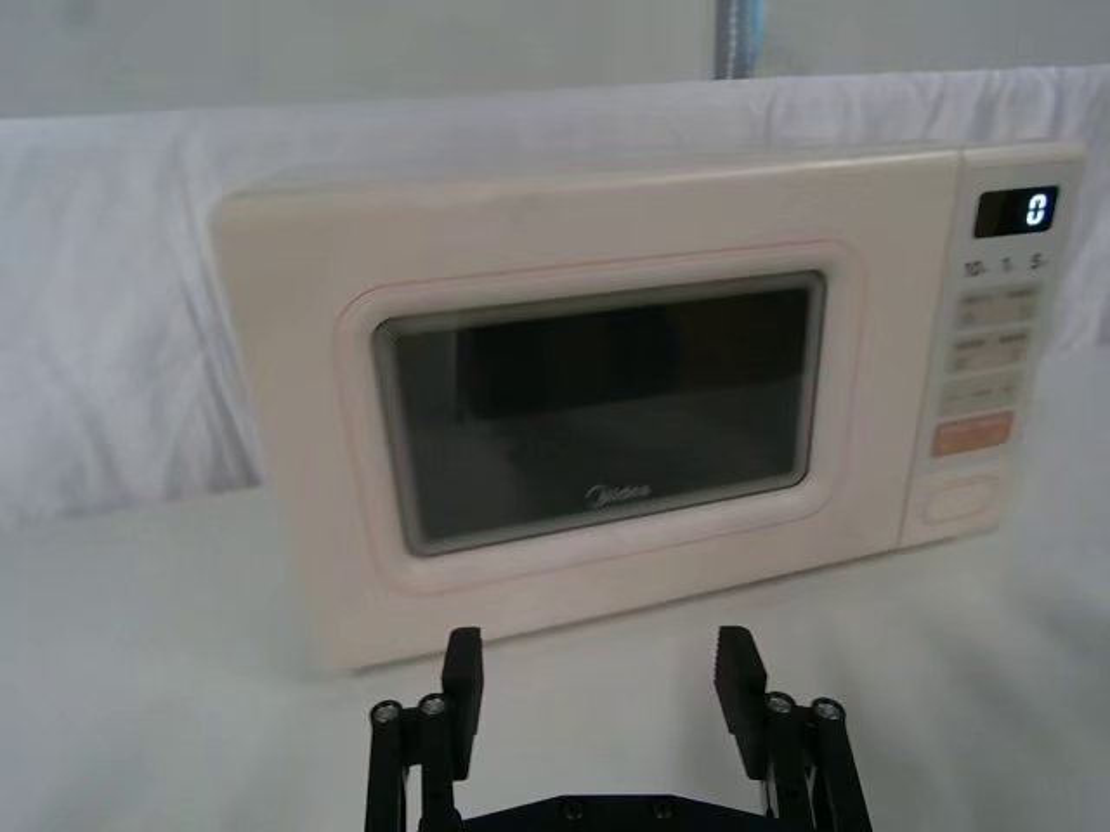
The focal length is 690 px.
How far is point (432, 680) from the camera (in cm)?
37.4
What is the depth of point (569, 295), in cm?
31.2
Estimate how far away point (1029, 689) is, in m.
0.347
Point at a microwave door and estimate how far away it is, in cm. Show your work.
Pixel: (590, 418)
Edges: (389, 439), (812, 389)
Size in pixels = sqrt((812 - 389)^2 + (439 - 389)^2) = 426 px
Real size ≈ 22.5 cm
Distance from the camera = focal length * real size / size in pixels = 690 * 22.5 / 426 = 36.4 cm
